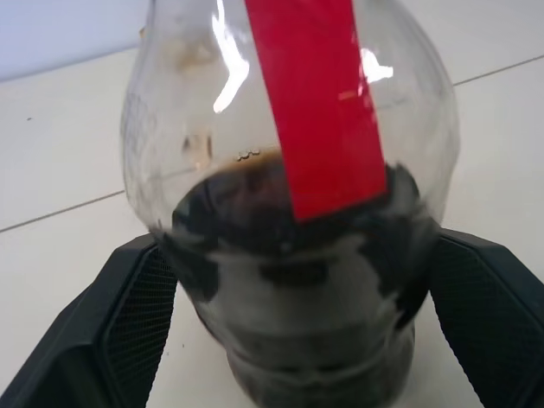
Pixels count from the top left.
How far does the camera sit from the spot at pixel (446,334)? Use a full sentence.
The depth of the spot at pixel (446,334) is 8.0 cm.

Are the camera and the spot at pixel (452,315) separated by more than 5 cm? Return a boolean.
true

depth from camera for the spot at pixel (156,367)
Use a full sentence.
The camera sees the spot at pixel (156,367) at a depth of 7.5 cm.

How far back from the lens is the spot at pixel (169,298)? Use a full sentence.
The camera sees the spot at pixel (169,298) at a depth of 8.3 cm.

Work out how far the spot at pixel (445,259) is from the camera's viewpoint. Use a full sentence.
The scene depth at the spot at pixel (445,259) is 8.2 cm.

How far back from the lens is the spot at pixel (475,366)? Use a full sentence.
Looking through the camera, the spot at pixel (475,366) is about 7.1 cm away.

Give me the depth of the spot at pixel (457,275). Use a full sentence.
From the viewpoint of this photo, the spot at pixel (457,275) is 7.7 cm away.

